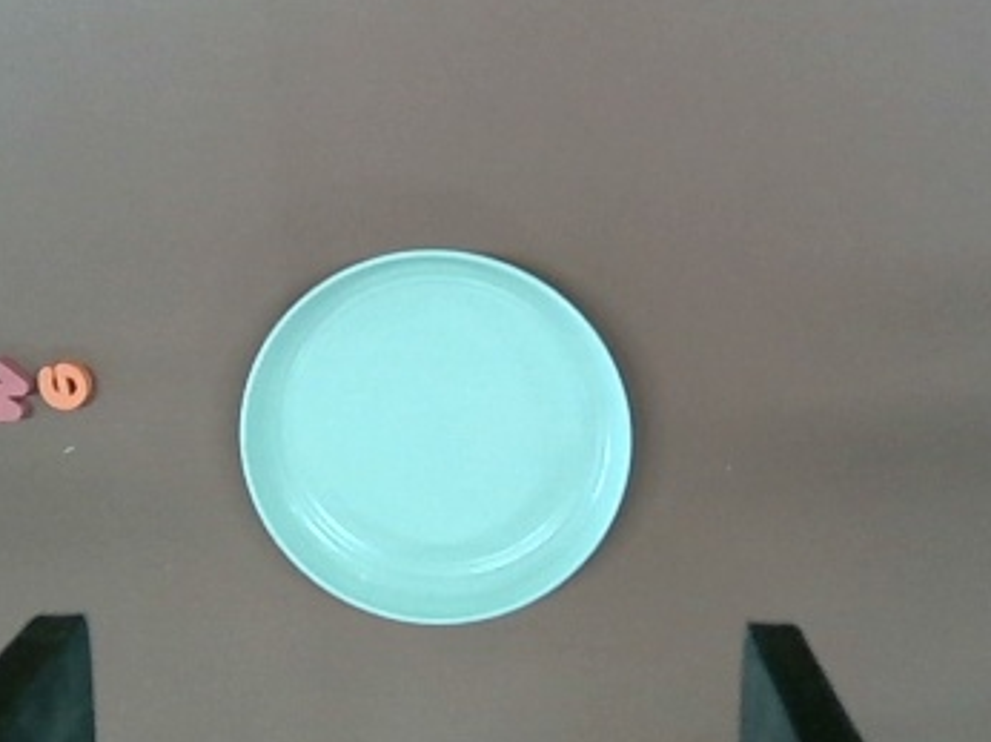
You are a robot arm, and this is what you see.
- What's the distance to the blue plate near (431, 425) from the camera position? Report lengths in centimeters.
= 58.1
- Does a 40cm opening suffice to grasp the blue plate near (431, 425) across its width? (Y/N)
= Y
